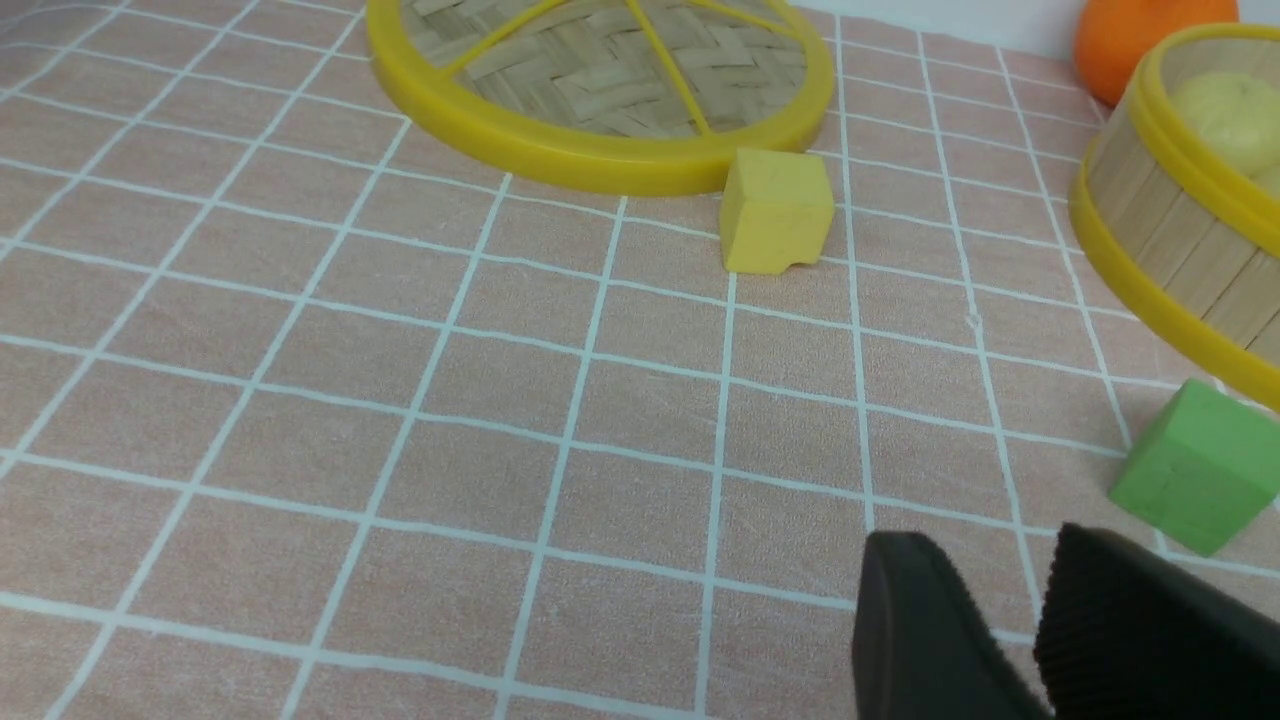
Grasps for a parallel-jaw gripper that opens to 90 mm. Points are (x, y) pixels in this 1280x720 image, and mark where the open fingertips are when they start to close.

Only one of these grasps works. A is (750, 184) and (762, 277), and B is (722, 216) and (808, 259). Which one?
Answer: A

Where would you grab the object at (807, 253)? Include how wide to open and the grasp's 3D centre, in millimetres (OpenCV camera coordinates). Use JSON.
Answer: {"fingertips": [[693, 222], [835, 235]], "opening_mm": 58, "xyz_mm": [47, -56, 356]}

